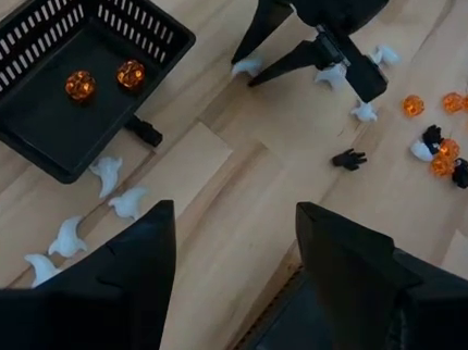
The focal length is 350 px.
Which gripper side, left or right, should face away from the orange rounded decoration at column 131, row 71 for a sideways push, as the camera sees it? Right
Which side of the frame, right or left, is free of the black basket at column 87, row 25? Right
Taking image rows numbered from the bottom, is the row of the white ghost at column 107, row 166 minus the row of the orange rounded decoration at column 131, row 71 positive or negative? Negative
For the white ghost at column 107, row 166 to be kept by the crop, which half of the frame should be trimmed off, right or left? Right
